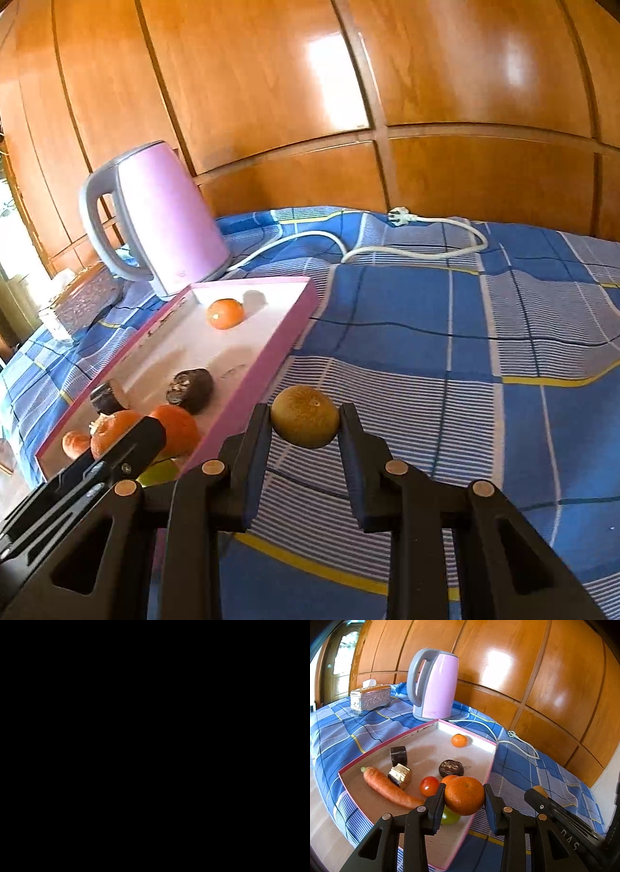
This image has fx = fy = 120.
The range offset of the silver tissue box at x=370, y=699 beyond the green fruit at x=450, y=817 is one hundred eighty-four millimetres.
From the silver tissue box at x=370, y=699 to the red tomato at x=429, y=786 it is four hundred thirty millimetres.
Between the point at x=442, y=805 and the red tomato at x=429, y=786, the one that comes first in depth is the point at x=442, y=805.
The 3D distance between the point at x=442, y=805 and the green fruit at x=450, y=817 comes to forty-three millimetres.
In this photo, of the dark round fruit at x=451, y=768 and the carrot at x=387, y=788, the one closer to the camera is the carrot.
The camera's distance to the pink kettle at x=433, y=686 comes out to three hundred seven millimetres.
